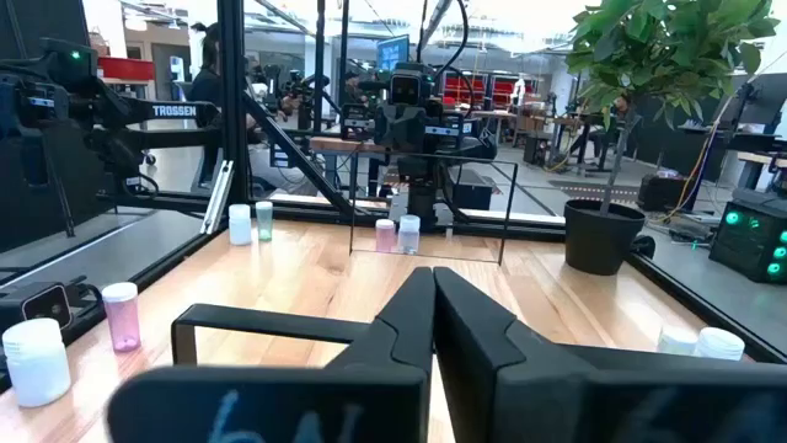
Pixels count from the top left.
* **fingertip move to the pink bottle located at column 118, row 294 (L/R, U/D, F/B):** 26.4 cm to the left / 13.6 cm down / 21.6 cm forward
